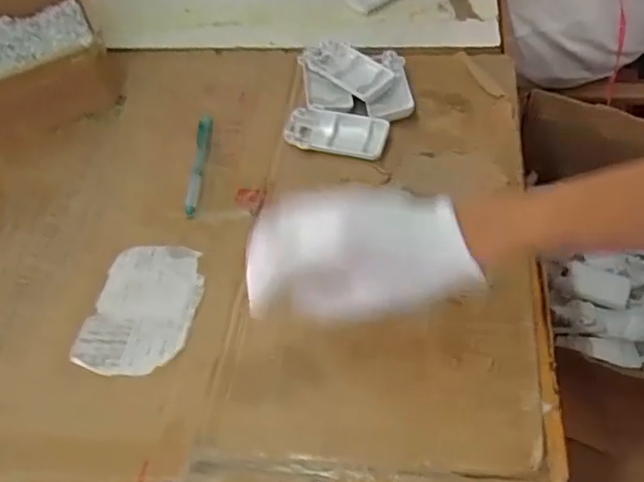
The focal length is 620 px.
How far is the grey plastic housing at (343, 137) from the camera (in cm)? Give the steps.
Edges: (285, 124), (387, 142)
True size across the line of sight ~ 10.0 cm
Size in pixels = sqrt((387 - 285)**2 + (142 - 124)**2) = 104 px
Distance = focal length * true size / size in pixels = 620 * 10.0 / 104 = 59.6 cm
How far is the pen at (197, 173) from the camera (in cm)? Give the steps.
Edges: (208, 116), (190, 218)
True size across the line of sight ~ 9.8 cm
Size in pixels = sqrt((208 - 190)**2 + (218 - 116)**2) = 104 px
Distance = focal length * true size / size in pixels = 620 * 9.8 / 104 = 58.4 cm
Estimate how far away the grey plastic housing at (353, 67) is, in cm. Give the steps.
Edges: (306, 49), (383, 93)
True size across the line of sight ~ 9.3 cm
Size in pixels = sqrt((383 - 306)**2 + (93 - 49)**2) = 89 px
Distance = focal length * true size / size in pixels = 620 * 9.3 / 89 = 64.8 cm
